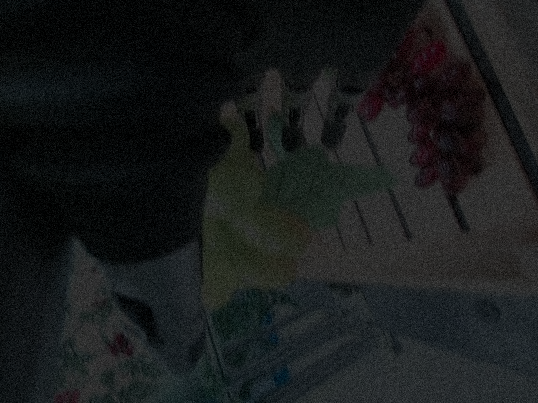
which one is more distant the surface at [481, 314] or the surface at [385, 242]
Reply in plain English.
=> The surface at [385, 242] is further away.
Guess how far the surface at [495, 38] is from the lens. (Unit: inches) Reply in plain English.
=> Roughly 5.1 inches.
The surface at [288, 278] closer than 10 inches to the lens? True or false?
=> true
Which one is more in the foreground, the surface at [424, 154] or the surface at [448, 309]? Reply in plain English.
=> The surface at [424, 154], by the look of it.
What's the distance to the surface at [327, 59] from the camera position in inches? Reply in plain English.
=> Depth: 3.5 inches.
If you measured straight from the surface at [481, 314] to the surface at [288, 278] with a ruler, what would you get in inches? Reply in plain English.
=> Roughly 11.2 inches in a straight line.
